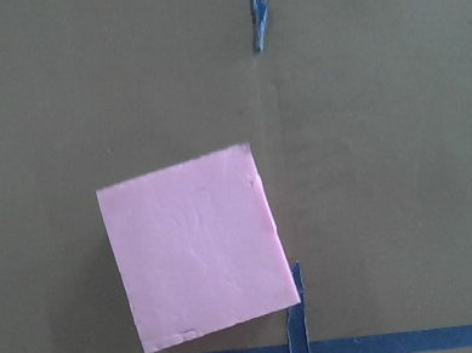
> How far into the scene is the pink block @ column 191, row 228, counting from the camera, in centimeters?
Roughly 20.5 cm from the viewpoint.
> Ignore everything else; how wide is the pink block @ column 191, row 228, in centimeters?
My estimate is 5.8 cm.
